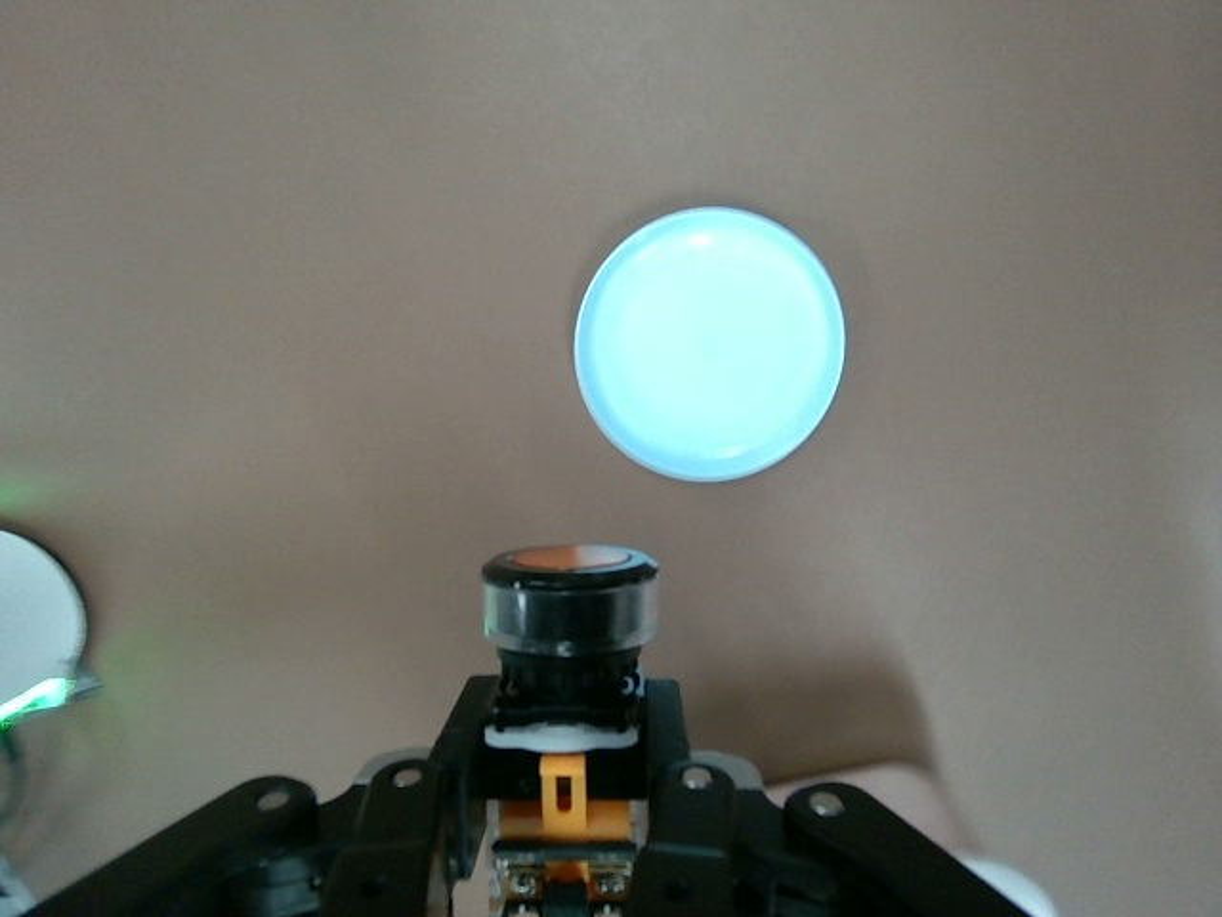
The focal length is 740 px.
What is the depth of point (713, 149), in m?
0.499
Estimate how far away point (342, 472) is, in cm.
57.5
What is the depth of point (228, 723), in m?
0.640
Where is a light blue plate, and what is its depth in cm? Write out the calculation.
Location: (711, 319)
Endpoints: (709, 209), (709, 480)
Size in the image = 480 - 209 = 271 px
Actual size: about 18.9 cm
Distance from the camera = focal length * actual size / size in the image = 740 * 18.9 / 271 = 51.6 cm
